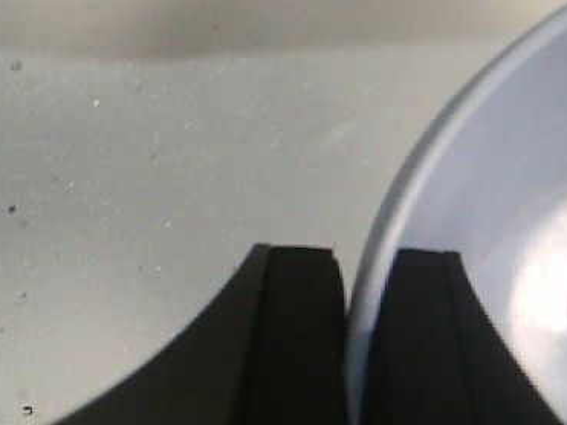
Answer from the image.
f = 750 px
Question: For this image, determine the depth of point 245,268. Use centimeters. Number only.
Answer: 10.8

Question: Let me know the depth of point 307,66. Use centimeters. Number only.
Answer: 21.0

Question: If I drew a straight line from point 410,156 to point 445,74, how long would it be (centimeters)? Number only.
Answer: 3.2

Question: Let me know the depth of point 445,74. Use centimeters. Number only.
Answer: 21.3

